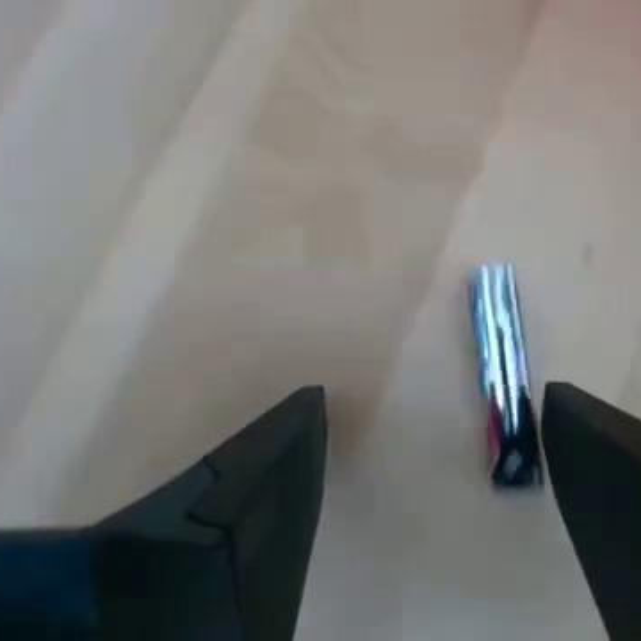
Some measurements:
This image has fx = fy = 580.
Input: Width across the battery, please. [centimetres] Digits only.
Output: 1.0
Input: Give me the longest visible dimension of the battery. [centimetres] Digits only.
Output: 4.6
